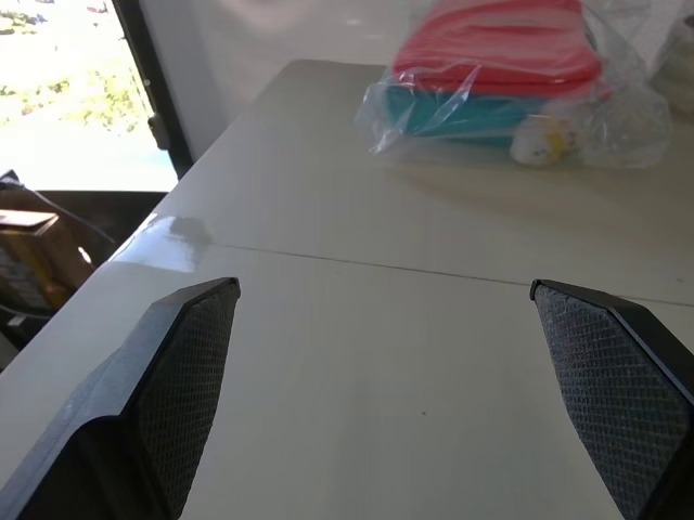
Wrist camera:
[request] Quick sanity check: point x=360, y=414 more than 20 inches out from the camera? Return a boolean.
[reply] false
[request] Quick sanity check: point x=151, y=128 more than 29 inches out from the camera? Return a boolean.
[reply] true
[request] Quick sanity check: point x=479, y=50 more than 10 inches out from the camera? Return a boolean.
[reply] true
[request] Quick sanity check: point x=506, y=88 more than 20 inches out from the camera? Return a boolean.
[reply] false
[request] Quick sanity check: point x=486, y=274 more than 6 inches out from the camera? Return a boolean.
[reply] true
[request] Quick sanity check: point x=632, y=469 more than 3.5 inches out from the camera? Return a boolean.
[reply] false
